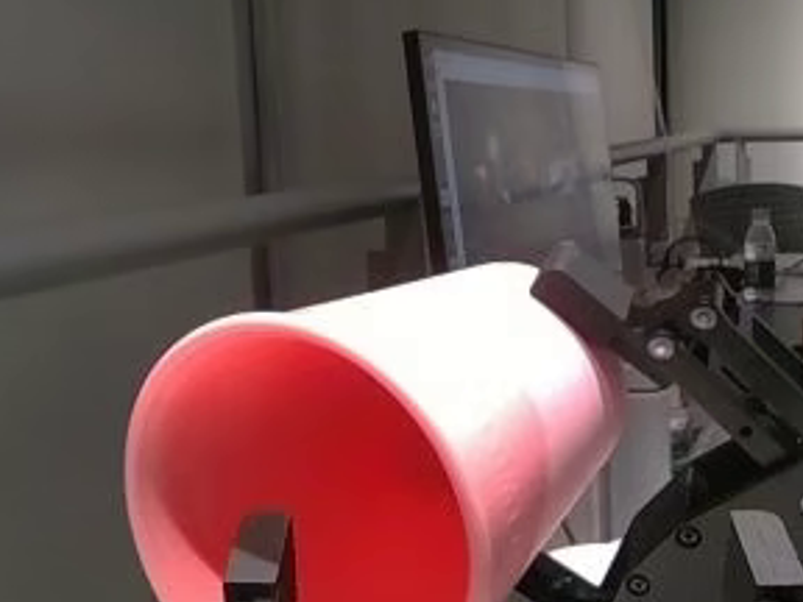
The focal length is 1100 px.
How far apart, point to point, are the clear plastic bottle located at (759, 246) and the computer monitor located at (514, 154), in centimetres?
around 96.4 cm

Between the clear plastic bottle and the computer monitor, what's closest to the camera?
the computer monitor

